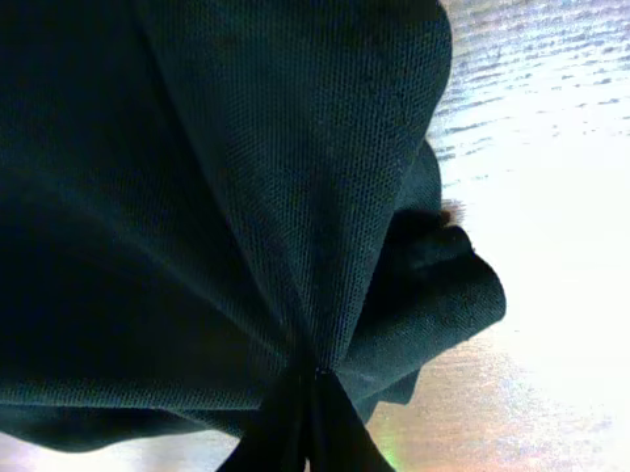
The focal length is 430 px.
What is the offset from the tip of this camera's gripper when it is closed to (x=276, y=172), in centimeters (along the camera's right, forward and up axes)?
(-0.8, 1.2, 5.1)

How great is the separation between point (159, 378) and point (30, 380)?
0.047 metres

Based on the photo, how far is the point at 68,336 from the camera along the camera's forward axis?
147 millimetres

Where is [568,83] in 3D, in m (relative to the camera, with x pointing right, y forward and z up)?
(0.068, 0.115, 0.041)

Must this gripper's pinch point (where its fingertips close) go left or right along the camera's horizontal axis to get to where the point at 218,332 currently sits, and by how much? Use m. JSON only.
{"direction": "left", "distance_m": 0.030}

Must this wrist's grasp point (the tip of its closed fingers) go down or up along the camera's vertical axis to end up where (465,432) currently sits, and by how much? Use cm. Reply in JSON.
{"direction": "down", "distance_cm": 7.8}

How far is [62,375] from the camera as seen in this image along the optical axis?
0.145 m

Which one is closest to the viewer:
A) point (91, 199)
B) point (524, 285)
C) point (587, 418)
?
point (91, 199)

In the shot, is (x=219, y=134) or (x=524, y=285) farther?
(x=524, y=285)

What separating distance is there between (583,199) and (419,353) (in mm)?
73

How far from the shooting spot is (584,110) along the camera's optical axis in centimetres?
11.9

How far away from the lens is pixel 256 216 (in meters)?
0.110

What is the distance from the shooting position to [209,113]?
4.26 inches

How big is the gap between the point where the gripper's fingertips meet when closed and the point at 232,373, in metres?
0.054

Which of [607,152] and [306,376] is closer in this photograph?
[306,376]

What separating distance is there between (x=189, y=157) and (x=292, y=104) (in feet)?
0.119

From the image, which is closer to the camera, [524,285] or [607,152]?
[607,152]

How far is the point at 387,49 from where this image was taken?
0.314 feet

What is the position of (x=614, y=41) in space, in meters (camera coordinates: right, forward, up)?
(0.075, 0.108, 0.049)

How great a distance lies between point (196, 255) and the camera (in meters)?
0.131

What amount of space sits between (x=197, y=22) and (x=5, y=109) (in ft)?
0.209

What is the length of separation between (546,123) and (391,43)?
5.7 cm

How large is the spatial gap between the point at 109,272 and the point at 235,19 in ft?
0.319

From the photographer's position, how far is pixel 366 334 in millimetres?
130

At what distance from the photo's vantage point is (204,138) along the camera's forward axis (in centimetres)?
11.2

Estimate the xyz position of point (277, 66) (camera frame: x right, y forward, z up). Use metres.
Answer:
(-0.009, 0.100, 0.040)

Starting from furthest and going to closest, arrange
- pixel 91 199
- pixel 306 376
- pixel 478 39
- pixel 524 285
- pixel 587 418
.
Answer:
pixel 587 418, pixel 524 285, pixel 91 199, pixel 478 39, pixel 306 376
